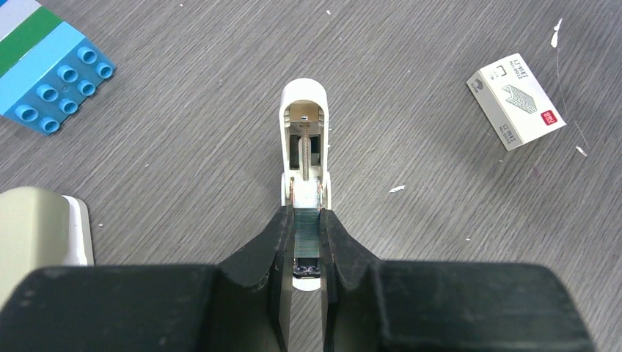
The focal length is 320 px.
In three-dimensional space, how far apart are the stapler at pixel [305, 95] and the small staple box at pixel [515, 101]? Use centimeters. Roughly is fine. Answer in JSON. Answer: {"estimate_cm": 14}
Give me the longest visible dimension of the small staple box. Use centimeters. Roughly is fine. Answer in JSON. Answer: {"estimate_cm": 5}
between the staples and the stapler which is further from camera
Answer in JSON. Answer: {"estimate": "staples"}
